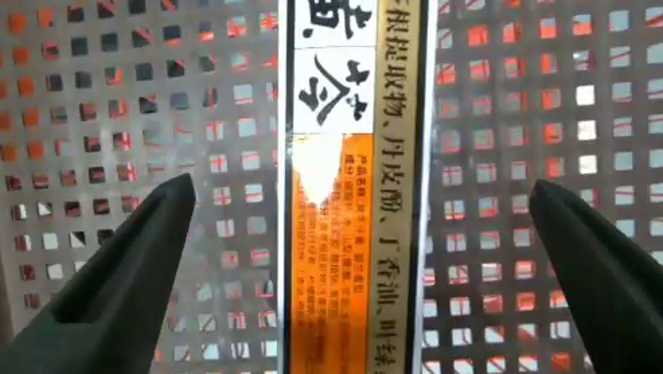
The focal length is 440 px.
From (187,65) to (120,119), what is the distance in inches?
1.23

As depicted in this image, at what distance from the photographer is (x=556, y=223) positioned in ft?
0.356

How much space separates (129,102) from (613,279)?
15.2 cm

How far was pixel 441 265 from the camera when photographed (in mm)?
155

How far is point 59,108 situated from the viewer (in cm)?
15.7

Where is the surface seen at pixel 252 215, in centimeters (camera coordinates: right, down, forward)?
(-2.8, 1.0, 15.5)

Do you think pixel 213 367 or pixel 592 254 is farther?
pixel 213 367

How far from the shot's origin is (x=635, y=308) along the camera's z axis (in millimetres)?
79

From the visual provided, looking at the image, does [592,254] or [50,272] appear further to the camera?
[50,272]

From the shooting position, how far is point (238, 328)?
0.526 feet

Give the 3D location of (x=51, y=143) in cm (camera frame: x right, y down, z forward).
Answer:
(-10.1, -1.6, 15.8)

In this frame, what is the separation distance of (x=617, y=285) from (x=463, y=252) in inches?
2.74

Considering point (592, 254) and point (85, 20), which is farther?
point (85, 20)

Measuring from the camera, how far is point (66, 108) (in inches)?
6.17

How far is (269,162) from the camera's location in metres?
0.153

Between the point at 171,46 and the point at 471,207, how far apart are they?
0.117 m

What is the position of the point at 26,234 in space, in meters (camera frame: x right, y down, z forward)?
(-0.112, 0.018, 0.161)

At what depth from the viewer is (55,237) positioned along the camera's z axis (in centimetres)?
16.1

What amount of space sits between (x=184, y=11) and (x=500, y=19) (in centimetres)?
10.5

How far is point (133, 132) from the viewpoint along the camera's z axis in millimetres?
157

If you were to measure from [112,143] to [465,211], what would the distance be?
12.7 cm
